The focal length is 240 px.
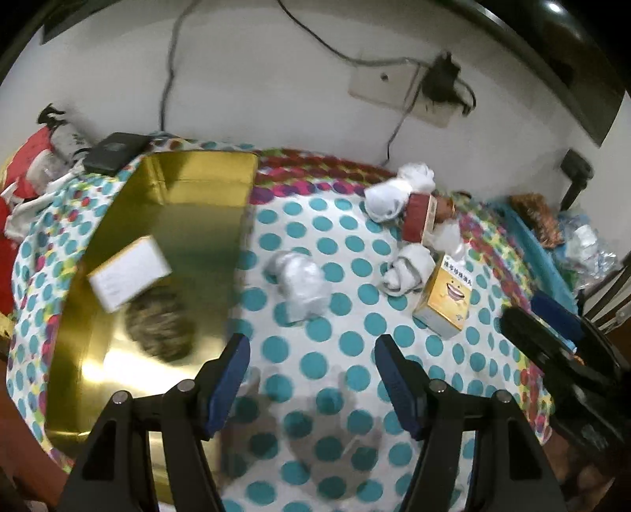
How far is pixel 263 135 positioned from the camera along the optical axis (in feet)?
1.153

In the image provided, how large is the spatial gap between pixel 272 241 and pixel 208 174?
13.3cm

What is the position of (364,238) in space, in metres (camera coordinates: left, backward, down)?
(-0.065, -0.290, -0.041)

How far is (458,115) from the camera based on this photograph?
281mm

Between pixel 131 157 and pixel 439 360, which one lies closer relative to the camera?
pixel 439 360

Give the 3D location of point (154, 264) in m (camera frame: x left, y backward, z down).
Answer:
(0.102, -0.133, -0.004)

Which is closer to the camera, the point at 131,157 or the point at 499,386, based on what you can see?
the point at 499,386

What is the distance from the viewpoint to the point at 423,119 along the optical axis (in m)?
0.302

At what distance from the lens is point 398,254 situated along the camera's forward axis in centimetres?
23.8

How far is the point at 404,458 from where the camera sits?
0.523 ft

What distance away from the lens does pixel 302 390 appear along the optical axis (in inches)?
7.32

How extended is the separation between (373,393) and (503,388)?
0.193 metres

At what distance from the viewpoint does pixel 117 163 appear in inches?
10.49

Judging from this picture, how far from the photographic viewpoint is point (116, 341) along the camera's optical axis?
0.538ft

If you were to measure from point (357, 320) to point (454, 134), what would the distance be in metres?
0.359

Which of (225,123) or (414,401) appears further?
(225,123)

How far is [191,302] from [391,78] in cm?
38.4
